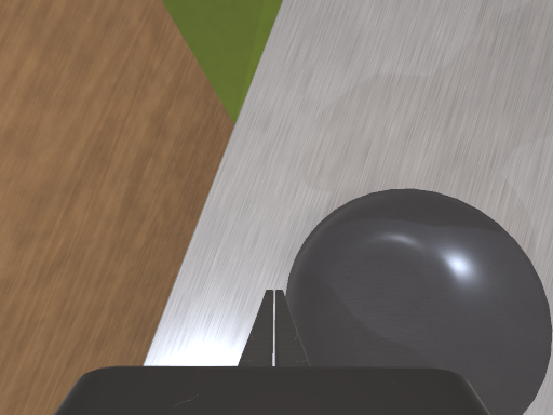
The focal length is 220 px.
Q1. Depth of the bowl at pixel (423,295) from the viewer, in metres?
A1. 0.192 metres.

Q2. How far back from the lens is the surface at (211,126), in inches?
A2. About 31.9 inches.

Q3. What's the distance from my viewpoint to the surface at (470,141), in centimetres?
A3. Around 20.7 centimetres.

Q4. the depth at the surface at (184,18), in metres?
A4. 1.084 metres or so.

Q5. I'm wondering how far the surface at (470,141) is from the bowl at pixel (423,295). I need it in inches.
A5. Around 5.8 inches, point to point.

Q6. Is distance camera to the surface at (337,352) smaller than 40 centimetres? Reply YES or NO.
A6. YES

